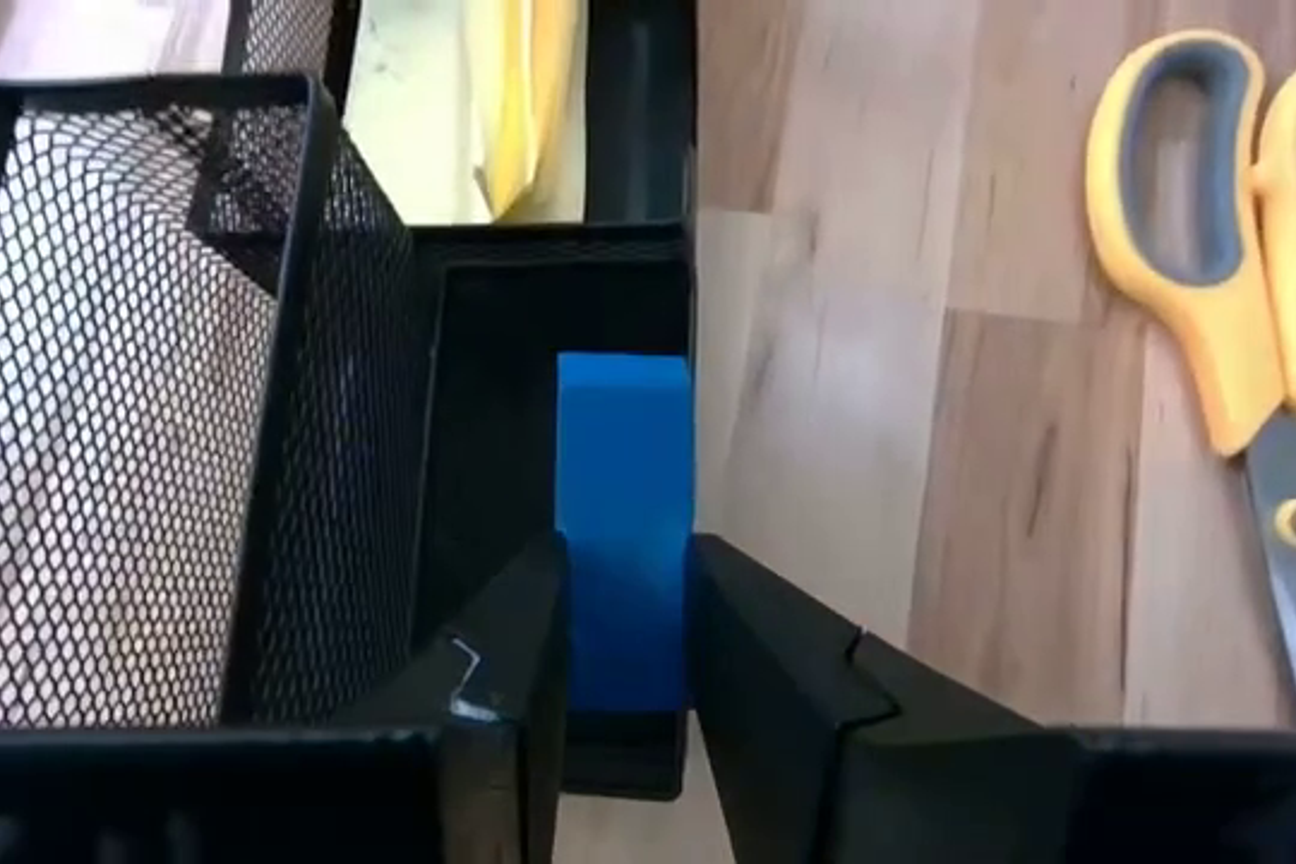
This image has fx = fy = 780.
Any idea how wide the blue eraser is?
1.5 cm
So how far away from us is the blue eraser in this picture?
a. 4.9 cm
b. 9.7 cm
b.
